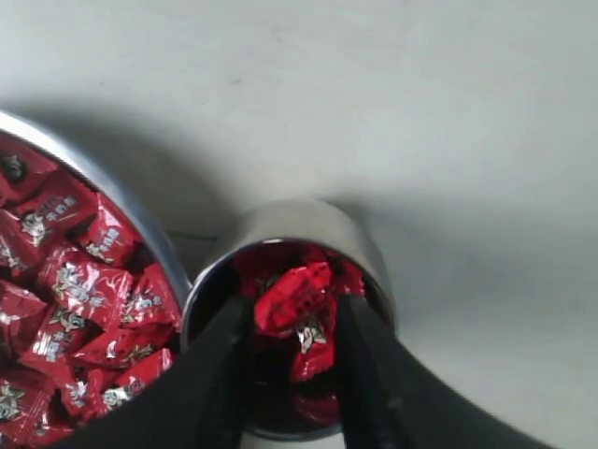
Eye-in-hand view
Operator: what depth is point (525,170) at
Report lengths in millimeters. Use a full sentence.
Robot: The camera sees point (525,170) at a depth of 204 mm.
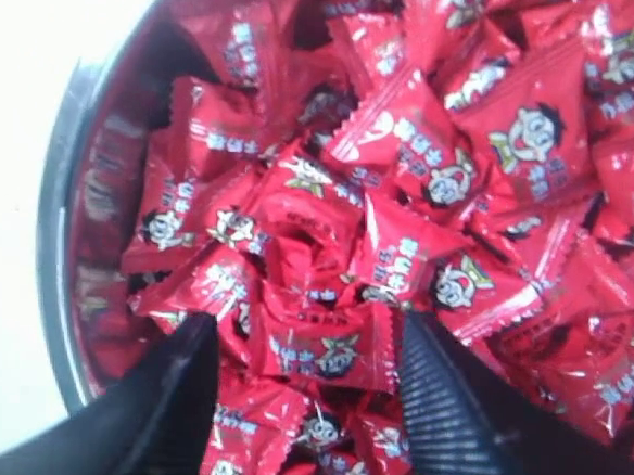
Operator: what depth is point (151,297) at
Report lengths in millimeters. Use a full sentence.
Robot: The camera sees point (151,297) at a depth of 167 mm.
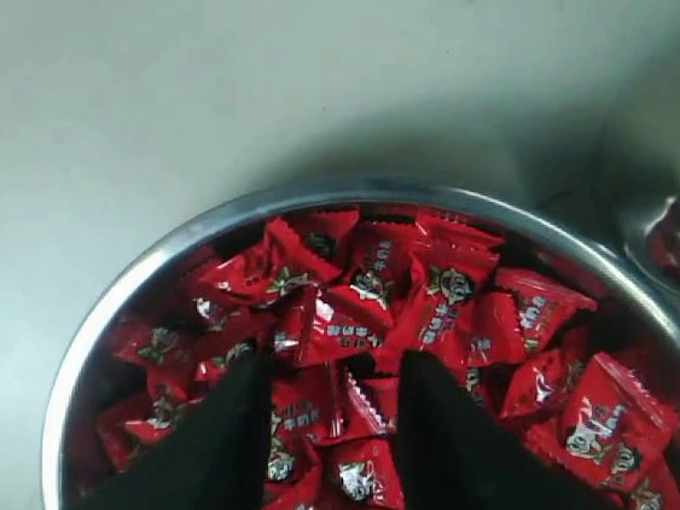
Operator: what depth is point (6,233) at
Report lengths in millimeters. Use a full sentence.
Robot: The camera sees point (6,233) at a depth of 234 mm.
